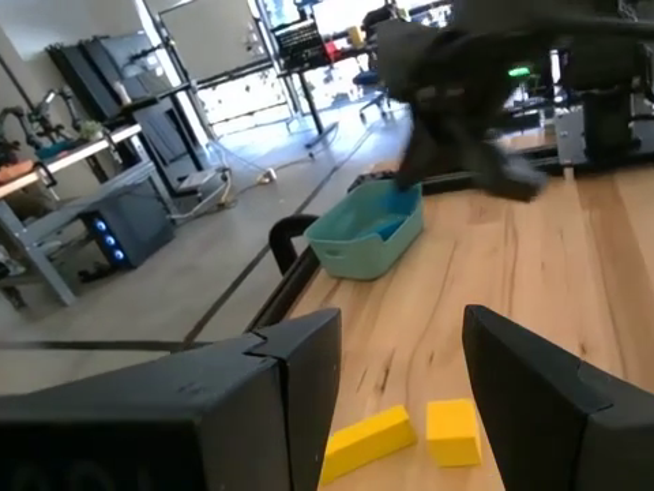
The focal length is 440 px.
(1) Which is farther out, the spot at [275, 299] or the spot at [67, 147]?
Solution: The spot at [67, 147], it's more distant.
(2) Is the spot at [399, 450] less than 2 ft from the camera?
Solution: yes
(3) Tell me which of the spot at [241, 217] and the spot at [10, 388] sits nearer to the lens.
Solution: It looks like the spot at [10, 388] is nearer.
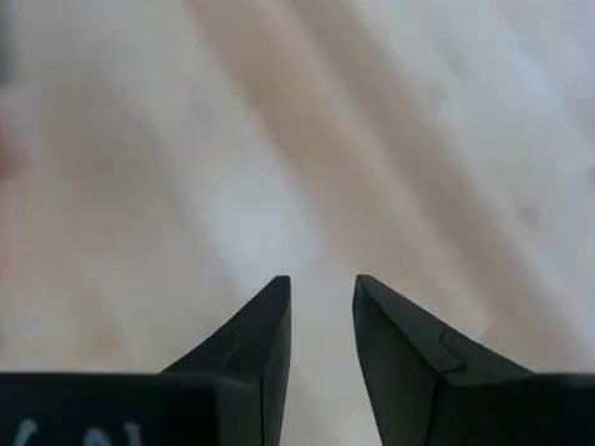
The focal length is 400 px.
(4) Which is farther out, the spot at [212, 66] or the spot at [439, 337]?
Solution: The spot at [212, 66], it's more distant.
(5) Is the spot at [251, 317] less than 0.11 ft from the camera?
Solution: no
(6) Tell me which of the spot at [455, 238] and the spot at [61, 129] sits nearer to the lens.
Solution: It looks like the spot at [61, 129] is nearer.
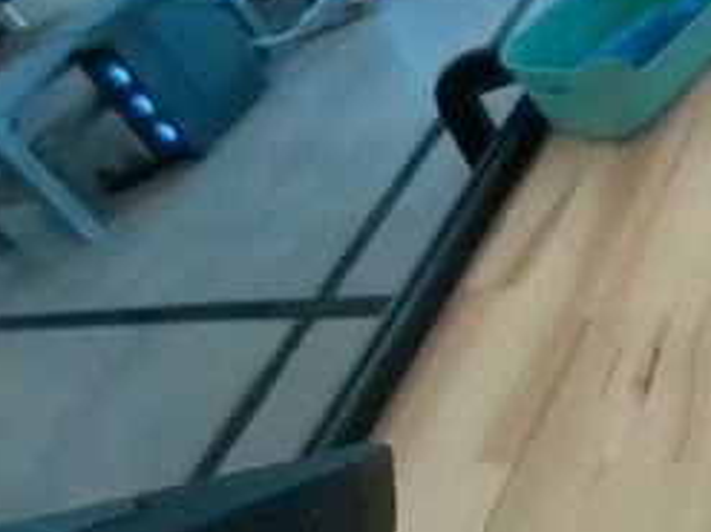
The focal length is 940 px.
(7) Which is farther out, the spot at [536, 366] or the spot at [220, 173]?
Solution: The spot at [220, 173], it's more distant.
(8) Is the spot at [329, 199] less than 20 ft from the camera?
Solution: yes
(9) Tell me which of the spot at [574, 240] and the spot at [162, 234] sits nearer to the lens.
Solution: It looks like the spot at [574, 240] is nearer.
